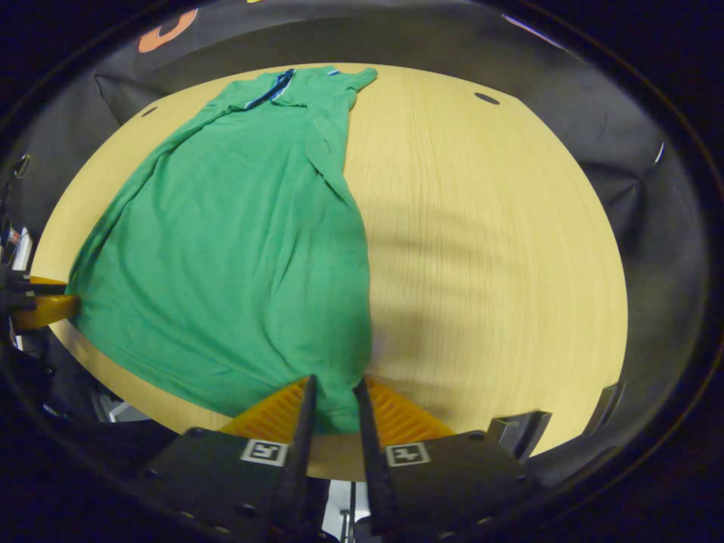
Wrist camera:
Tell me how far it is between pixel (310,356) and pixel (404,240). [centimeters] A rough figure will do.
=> approximately 11 centimeters
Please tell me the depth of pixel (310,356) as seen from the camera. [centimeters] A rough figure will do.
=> approximately 13 centimeters
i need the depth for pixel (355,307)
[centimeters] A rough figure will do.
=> approximately 15 centimeters
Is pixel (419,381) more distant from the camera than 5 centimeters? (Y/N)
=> Y
